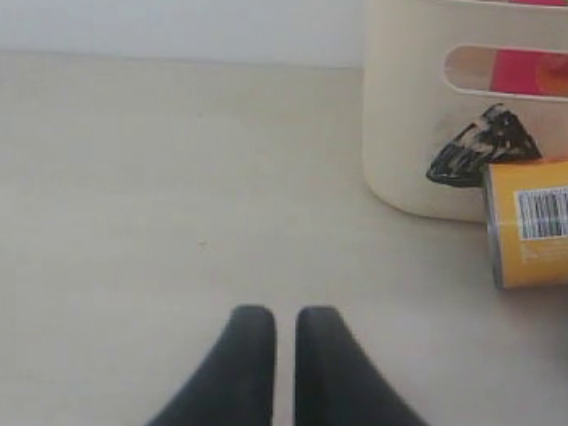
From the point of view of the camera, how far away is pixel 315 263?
0.447 m

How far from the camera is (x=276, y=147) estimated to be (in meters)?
0.560

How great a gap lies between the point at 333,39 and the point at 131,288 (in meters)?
0.334

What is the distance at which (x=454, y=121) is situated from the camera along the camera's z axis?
42.9 centimetres

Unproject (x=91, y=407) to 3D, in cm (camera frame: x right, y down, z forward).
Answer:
(-8.6, 8.6, 36.0)

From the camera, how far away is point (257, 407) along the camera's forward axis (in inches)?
3.36

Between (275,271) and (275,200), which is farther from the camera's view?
(275,200)

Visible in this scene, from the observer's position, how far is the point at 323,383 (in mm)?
89

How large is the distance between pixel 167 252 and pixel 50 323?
7.8 centimetres

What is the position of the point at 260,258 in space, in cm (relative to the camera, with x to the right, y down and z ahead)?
(-1.3, 2.6, 45.1)

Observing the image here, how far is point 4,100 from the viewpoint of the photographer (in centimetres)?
61.9

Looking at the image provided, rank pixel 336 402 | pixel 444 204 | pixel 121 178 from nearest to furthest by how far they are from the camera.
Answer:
1. pixel 336 402
2. pixel 444 204
3. pixel 121 178

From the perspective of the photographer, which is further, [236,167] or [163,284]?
[236,167]

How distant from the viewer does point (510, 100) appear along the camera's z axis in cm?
41.6

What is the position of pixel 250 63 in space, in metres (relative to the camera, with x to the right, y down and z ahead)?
(-0.029, -0.130, 0.684)

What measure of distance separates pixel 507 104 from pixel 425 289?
0.108m

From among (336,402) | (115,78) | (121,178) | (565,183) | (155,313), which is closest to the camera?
(336,402)

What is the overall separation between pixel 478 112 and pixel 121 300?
0.702 ft

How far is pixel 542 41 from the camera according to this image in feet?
1.288

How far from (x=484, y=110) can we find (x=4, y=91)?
15.50 inches

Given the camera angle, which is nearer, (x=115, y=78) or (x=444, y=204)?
(x=444, y=204)

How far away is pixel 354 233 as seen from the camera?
1.549 feet

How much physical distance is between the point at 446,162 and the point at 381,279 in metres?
0.076
